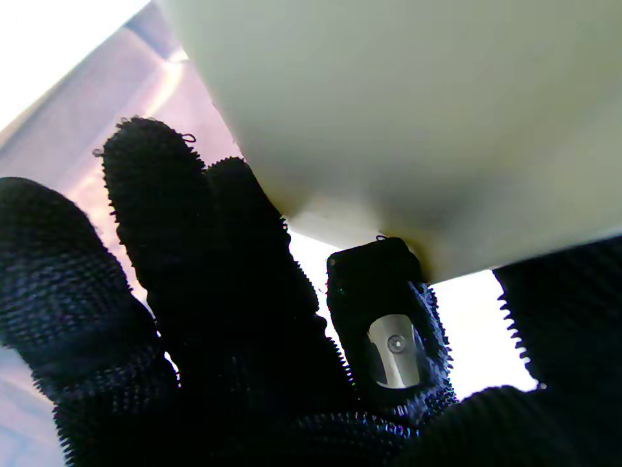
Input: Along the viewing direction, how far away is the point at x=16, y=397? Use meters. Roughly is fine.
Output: 0.54 metres
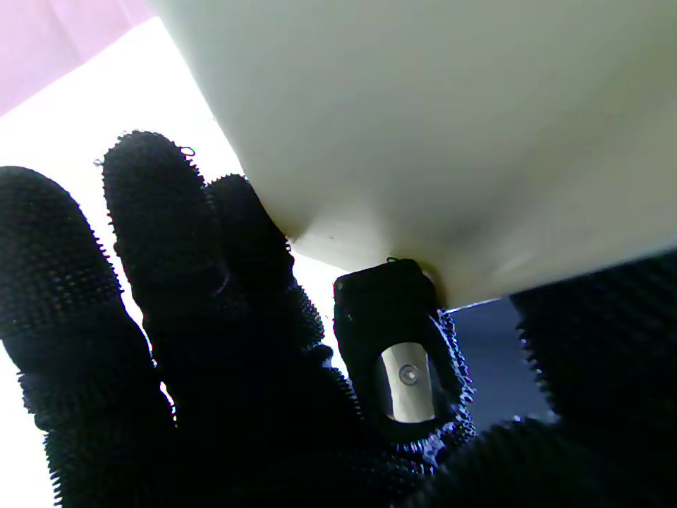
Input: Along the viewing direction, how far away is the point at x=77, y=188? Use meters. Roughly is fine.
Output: 0.55 metres
